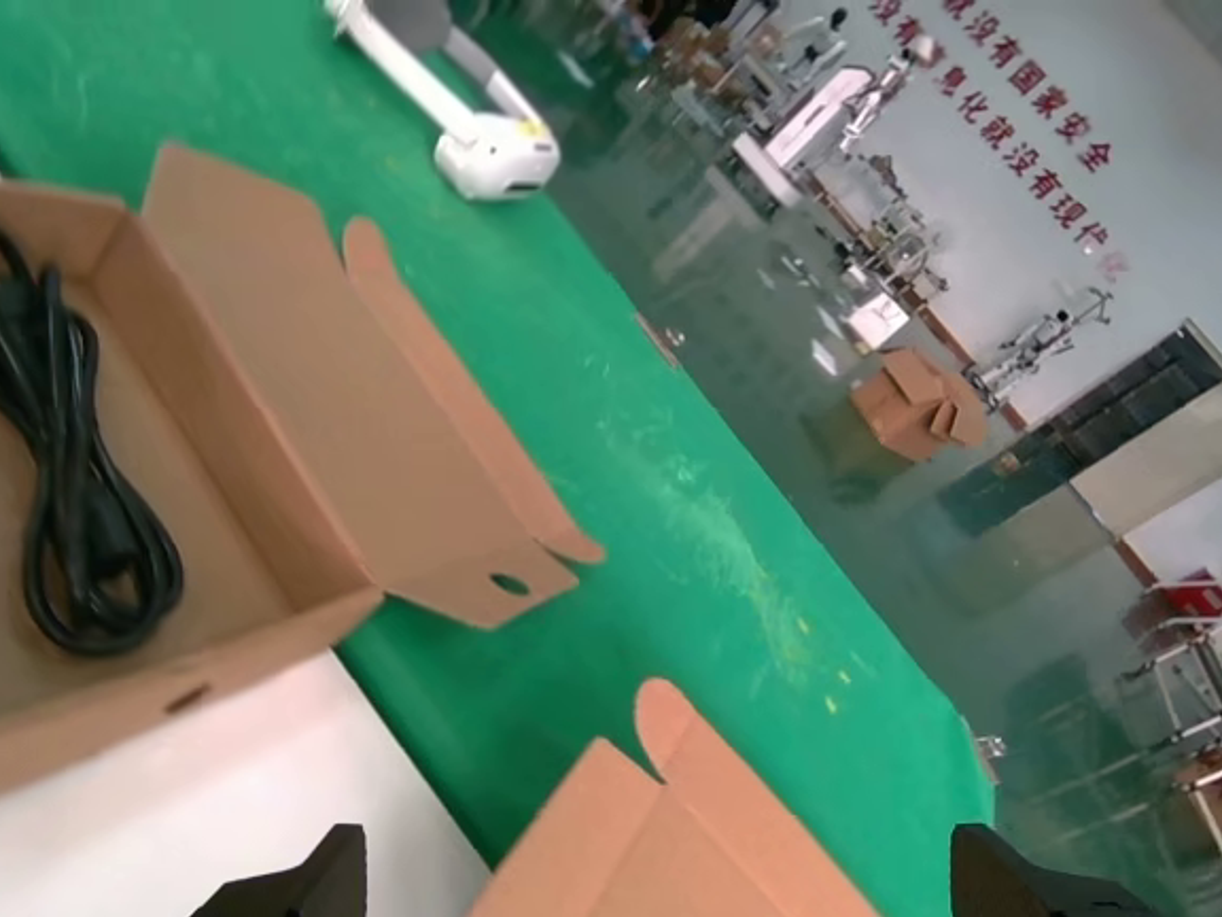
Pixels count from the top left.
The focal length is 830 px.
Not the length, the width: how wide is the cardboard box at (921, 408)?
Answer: Close to 49.0 cm.
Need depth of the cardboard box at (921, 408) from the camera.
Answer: 375.2 cm from the camera.
